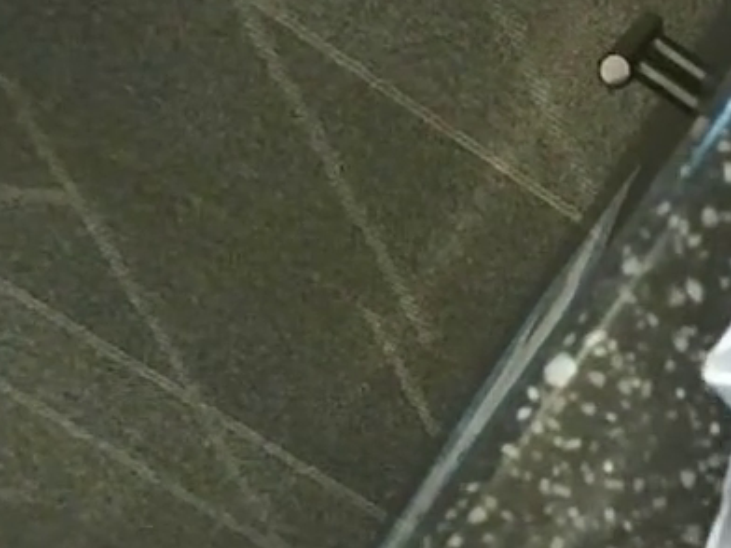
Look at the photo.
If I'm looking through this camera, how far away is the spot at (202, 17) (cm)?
106.8cm.
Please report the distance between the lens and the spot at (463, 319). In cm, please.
107.3cm.
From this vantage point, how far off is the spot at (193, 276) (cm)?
112.2cm.
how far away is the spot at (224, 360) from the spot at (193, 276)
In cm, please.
7.0cm.
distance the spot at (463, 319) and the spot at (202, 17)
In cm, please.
28.7cm.
